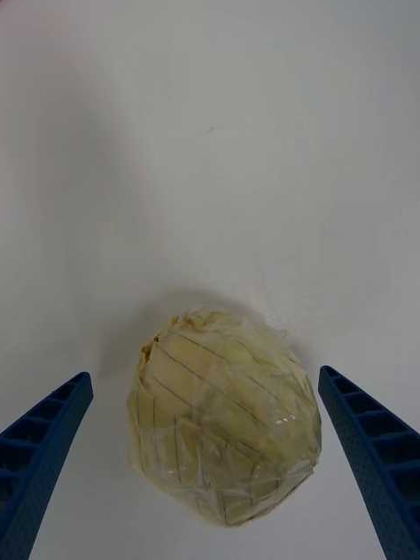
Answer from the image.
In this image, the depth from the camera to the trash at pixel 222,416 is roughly 0.09 m.
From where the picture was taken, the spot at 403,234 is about 0.16 m away.
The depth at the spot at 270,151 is 0.16 m.
